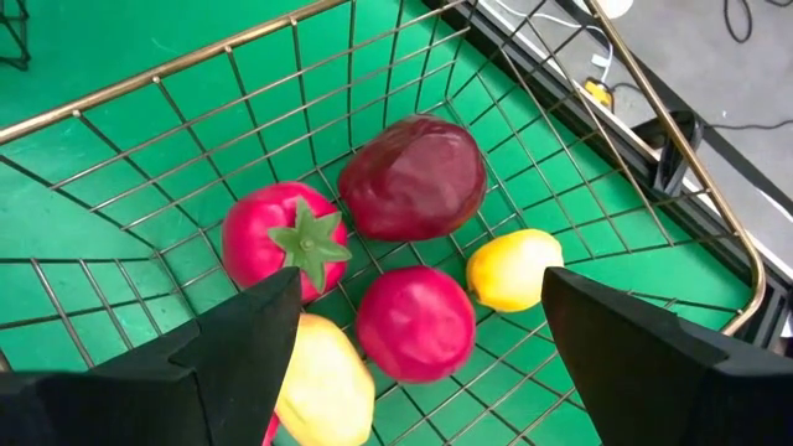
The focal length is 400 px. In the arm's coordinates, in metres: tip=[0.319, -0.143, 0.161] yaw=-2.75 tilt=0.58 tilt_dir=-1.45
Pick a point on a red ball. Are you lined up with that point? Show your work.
Red ball: pixel (415, 323)
Where the gripper would land: (374, 297)
Error right in the picture ≈ 0.021 m
Error up in the picture ≈ -0.014 m
Picture right, in the arm's axes = (cos(yaw), sin(yaw)) = (cos(-2.75), sin(-2.75)) = (-0.924, -0.382)
Picture up, in the arm's axes = (-sin(yaw), cos(yaw)) = (0.382, -0.924)
Move = error right · picture right + error up · picture up = 0.021 · (-0.924, -0.382) + (-0.014) · (0.382, -0.924) = (-0.025, 0.005) m
New position = tip + move = (0.319, -0.143) + (-0.025, 0.005) = (0.294, -0.138) m
Distance to move = √((-0.025)² + 0.005²) = 0.025 m
Lined up (within 0.02 m)? 0.025 ≥ 0.02, so no
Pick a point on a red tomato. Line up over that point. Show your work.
Red tomato: pixel (285, 242)
Where the gripper would land: (374, 297)
Error right in the picture ≈ -0.049 m
Error up in the picture ≈ 0.027 m
Picture right, in the arm's axes = (cos(yaw), sin(yaw)) = (cos(-2.75), sin(-2.75)) = (-0.924, -0.382)
Picture up, in the arm's axes = (-sin(yaw), cos(yaw)) = (0.382, -0.924)
Move = error right · picture right + error up · picture up = -0.049 · (-0.924, -0.382) + 0.027 · (0.382, -0.924) = (0.056, -0.006) m
New position = tip + move = (0.319, -0.143) + (0.056, -0.006) = (0.375, -0.149) m
Distance to move = √(0.056² + (-0.006)²) = 0.056 m
Lined up before the move (within 0.02 m)? 0.056 ≥ 0.02, so no
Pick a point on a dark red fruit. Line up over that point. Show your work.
Dark red fruit: pixel (413, 177)
Where the gripper would land: (374, 297)
Error right in the picture ≈ 0.017 m
Error up in the picture ≈ 0.064 m
Picture right, in the arm's axes = (cos(yaw), sin(yaw)) = (cos(-2.75), sin(-2.75)) = (-0.924, -0.382)
Picture up, in the arm's axes = (-sin(yaw), cos(yaw)) = (0.382, -0.924)
Move = error right · picture right + error up · picture up = 0.017 · (-0.924, -0.382) + 0.064 · (0.382, -0.924) = (0.009, -0.066) m
New position = tip + move = (0.319, -0.143) + (0.009, -0.066) = (0.328, -0.209) m
Distance to move = √(0.009² + (-0.066)²) = 0.067 m
Lined up before the move (within 0.02 m)? 0.067 ≥ 0.02, so no
